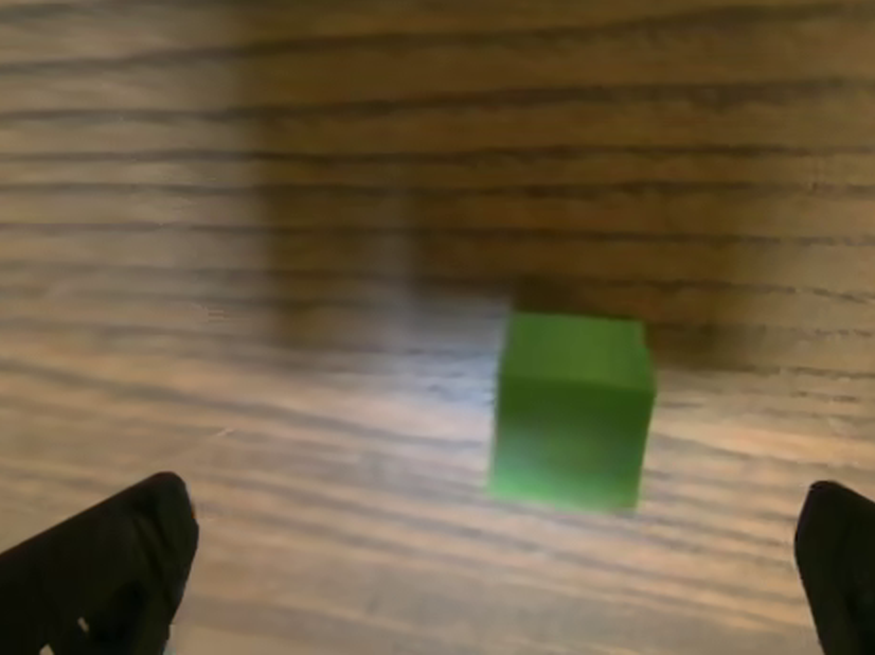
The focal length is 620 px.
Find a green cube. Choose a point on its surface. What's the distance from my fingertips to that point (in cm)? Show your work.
Where the fingertips would meet: pixel (493, 511), depth ≈ 9.9 cm
Green cube: pixel (572, 409), depth ≈ 10.5 cm
Forward = object depth - fingertip depth = 10.5 - 9.9 = 0.6 cm
Right of the fingertips ≈ 1.3 cm
Down from the fingertips ≈ -1.5 cm
Straight-line distance = √(forward² + right² + down²) = √(0.6² + 1.3² + (-1.5)²) = 2.1 cm
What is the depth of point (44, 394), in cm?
15.0
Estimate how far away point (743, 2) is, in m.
0.105
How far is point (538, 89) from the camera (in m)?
0.112
